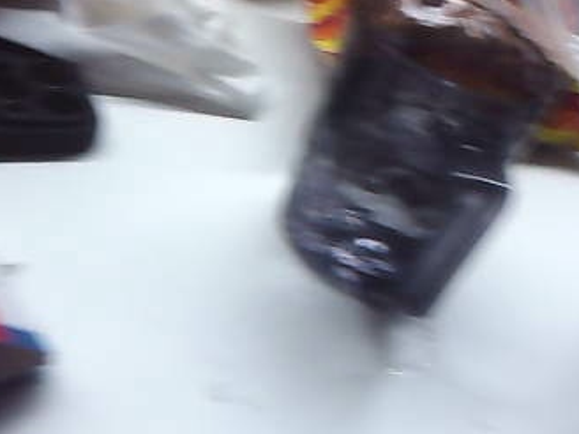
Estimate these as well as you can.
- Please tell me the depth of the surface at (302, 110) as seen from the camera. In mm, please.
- The surface at (302, 110) sits about 390 millimeters away.
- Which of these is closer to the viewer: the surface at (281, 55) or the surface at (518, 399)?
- It looks like the surface at (518, 399) is nearer.
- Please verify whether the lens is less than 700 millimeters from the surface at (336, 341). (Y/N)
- Y
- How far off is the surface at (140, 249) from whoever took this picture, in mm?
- Around 289 millimeters.
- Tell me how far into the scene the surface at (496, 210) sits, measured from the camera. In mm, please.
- The depth is 282 millimeters.
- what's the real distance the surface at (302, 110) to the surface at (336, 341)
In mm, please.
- Roughly 143 millimeters.
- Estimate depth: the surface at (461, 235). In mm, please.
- That's 285 millimeters.
